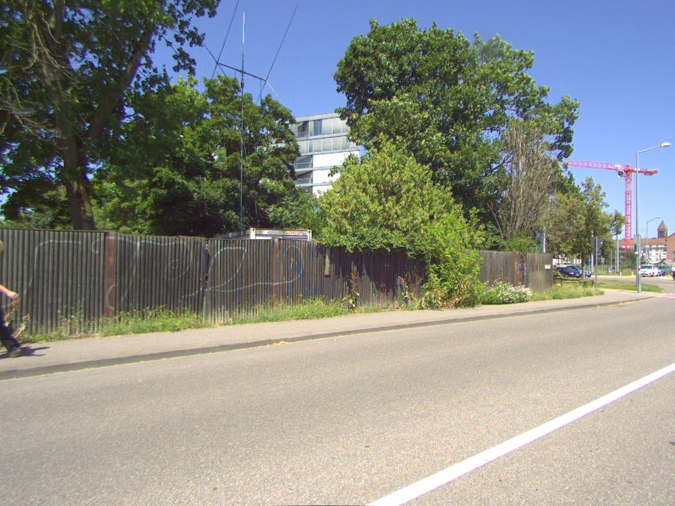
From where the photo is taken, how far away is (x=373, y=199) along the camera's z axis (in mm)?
16107

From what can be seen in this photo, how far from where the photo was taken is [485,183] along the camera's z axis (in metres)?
21.2

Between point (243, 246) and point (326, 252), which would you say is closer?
point (243, 246)

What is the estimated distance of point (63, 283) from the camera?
319 inches

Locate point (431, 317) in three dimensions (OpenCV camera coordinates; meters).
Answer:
(2.52, 1.67, 11.18)

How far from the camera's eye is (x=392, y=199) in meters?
18.6

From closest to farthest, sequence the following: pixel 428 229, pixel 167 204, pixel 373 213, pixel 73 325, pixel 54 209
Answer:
1. pixel 73 325
2. pixel 428 229
3. pixel 373 213
4. pixel 54 209
5. pixel 167 204

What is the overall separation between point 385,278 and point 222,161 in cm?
1830

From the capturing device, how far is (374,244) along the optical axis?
1282 cm

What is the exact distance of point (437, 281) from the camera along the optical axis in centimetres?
1511

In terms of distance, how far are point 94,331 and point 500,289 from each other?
13554mm

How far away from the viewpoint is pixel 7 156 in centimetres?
1355

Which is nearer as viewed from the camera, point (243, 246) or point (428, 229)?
point (243, 246)

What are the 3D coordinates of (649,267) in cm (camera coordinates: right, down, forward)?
(4107, 190, 5583)

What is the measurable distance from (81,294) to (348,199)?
13100 mm

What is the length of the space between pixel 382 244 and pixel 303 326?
15.3ft

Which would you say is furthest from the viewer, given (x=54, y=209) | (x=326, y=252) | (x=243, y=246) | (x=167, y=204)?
(x=167, y=204)

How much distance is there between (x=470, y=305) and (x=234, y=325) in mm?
8452

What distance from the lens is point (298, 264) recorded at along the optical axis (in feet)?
37.8

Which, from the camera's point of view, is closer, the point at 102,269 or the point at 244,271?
the point at 102,269

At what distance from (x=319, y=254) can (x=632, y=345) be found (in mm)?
7406

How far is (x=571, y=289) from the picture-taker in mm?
19875

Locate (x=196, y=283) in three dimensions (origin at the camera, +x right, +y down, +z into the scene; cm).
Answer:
(-332, 70, 966)
